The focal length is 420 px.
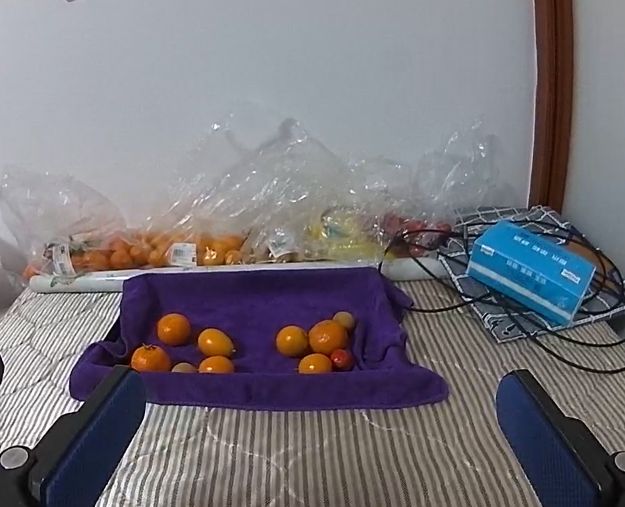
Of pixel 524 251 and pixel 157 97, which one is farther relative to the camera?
pixel 157 97

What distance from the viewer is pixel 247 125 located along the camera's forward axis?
662 millimetres

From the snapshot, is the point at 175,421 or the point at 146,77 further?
the point at 146,77

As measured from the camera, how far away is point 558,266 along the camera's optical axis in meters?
0.450

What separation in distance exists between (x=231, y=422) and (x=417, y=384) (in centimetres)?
18.4

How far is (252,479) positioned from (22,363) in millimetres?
367

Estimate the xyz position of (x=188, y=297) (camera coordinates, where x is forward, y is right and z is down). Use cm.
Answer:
(56.3, -17.1, 6.1)

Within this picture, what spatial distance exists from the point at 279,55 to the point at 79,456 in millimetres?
649

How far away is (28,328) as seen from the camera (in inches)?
20.68

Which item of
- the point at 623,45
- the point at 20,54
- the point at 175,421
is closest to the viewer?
the point at 175,421

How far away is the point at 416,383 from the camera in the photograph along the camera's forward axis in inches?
15.00

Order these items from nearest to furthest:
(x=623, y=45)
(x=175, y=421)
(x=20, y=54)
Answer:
(x=175, y=421), (x=623, y=45), (x=20, y=54)

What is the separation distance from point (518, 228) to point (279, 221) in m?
0.346

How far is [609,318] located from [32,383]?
76.0 centimetres

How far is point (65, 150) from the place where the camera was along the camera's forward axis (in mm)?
655

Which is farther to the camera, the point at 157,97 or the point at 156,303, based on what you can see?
the point at 157,97

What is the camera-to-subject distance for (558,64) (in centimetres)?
58.7

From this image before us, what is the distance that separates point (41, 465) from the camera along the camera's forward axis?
0.064 metres

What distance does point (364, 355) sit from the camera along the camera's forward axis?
0.447 meters

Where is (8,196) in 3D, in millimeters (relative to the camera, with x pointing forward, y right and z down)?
(457, -414, -77)

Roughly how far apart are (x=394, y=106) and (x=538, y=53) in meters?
0.296

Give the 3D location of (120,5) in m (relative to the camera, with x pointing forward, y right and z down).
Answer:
(0.552, -0.320, -0.410)

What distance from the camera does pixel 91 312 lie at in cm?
55.9
